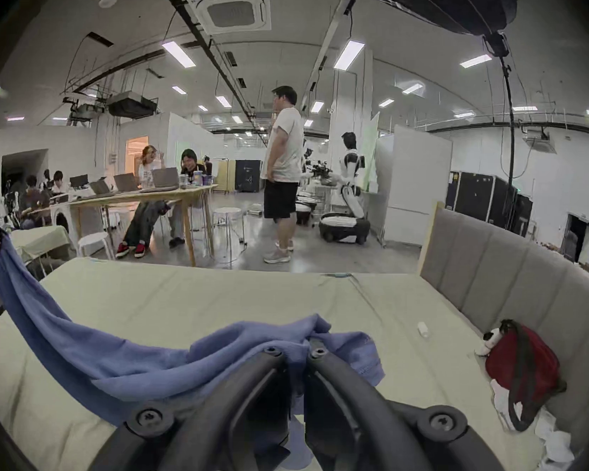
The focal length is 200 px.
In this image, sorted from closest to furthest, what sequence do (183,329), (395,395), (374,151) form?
(395,395) → (183,329) → (374,151)

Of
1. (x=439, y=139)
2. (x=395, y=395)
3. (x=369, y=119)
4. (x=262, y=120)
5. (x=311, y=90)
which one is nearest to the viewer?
(x=395, y=395)

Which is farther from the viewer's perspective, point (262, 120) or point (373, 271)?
point (262, 120)

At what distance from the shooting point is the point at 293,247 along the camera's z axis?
93.40 inches

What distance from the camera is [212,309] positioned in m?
0.56

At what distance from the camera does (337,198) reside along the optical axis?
346.5 centimetres

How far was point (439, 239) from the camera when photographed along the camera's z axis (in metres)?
0.74

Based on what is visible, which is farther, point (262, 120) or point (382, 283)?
point (262, 120)

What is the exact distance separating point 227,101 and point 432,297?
25.204 ft

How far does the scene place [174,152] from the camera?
212.78 inches

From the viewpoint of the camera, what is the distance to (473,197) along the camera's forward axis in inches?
105.03

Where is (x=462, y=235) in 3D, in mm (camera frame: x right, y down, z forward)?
(642, -14, 599)

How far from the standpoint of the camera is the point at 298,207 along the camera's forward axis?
351.1 centimetres

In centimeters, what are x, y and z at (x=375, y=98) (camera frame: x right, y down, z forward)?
(253.4, -448.6, 522.2)

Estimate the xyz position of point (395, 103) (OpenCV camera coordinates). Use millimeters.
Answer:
(3314, -4530, 5335)

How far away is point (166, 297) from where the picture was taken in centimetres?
58.1

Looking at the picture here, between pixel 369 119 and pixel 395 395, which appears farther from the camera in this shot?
pixel 369 119

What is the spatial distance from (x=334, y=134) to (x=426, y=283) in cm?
528.9

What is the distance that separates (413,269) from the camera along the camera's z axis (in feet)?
6.60

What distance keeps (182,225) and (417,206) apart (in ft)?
10.51

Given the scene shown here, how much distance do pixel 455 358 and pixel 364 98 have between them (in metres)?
6.18

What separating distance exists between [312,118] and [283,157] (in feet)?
20.87

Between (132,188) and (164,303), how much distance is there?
1.83m
